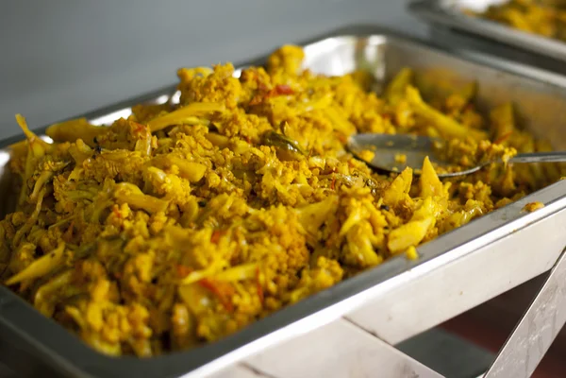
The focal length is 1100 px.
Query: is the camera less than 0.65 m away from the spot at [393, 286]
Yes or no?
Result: Yes
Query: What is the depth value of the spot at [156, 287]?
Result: 51.5 cm
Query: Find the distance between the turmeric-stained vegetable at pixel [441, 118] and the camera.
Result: 70.5 cm
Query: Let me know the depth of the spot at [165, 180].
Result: 55.7 cm
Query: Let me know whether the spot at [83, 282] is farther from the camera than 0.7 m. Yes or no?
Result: No
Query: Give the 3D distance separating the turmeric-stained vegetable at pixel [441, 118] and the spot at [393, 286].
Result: 21.4 cm
